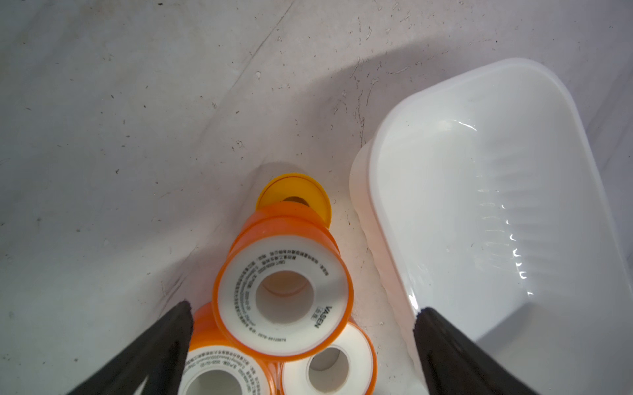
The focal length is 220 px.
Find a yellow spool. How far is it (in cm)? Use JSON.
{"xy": [293, 187], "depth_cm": 16.5}
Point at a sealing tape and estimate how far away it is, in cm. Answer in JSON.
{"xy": [346, 373], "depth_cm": 16.6}
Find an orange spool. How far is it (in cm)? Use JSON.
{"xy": [282, 302], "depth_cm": 12.6}
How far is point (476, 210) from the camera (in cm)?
20.8
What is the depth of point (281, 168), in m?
0.180
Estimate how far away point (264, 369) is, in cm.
12.8
